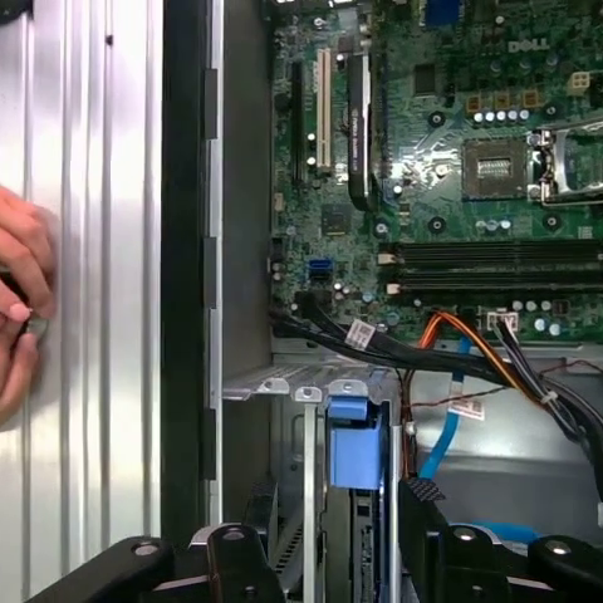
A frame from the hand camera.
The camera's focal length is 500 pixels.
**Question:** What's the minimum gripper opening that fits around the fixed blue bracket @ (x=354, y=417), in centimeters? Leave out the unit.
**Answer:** 2.4

